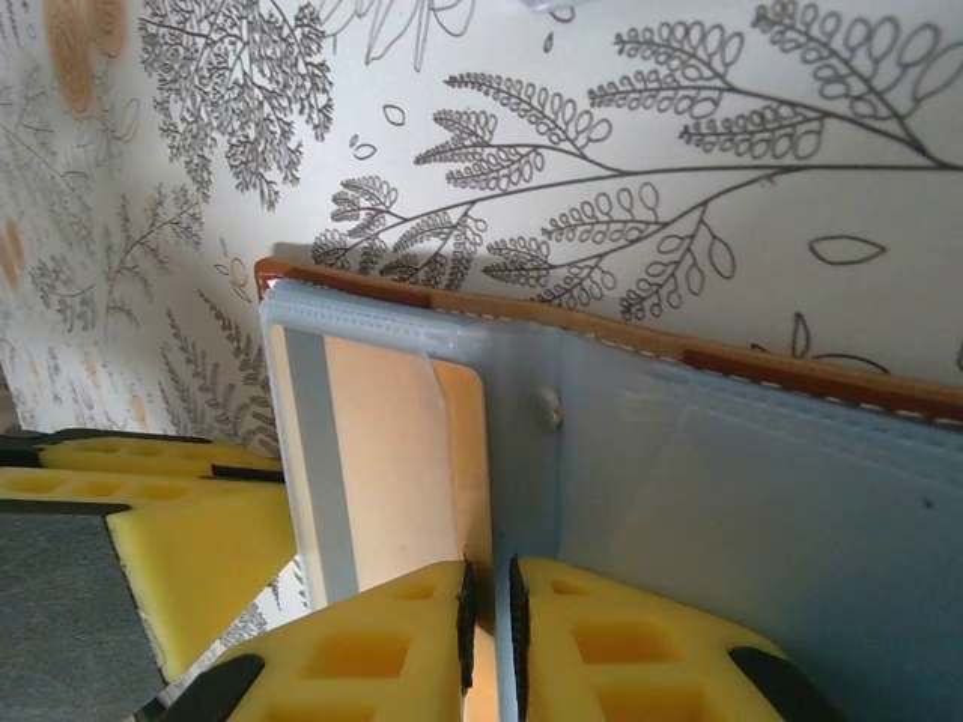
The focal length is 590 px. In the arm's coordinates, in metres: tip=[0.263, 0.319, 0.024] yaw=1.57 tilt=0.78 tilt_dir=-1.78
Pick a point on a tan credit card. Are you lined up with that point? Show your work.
Tan credit card: pixel (399, 452)
Going straight down, the gripper lands at: (493, 584)
Gap right in the picture ≈ -0.020 m
Gap up in the picture ≈ 0.017 m
Picture right, in the arm's axes = (cos(yaw), sin(yaw)) = (cos(1.57), sin(1.57)) = (0.001, 1.000)
Picture up, in the arm's axes = (-sin(yaw), cos(yaw)) = (-1.000, 0.001)
Move = gap right × picture right + gap up × picture up = -0.020 × (0.001, 1.000) + 0.017 × (-1.000, 0.001) = (-0.017, -0.020) m
Target = tip + move = (0.263, 0.319) + (-0.017, -0.020) = (0.246, 0.299) m
Distance to move = √((-0.017)² + (-0.020)²) = 0.026 m
Lined up (within 0.02 m)? 0.026 ≥ 0.02, so no
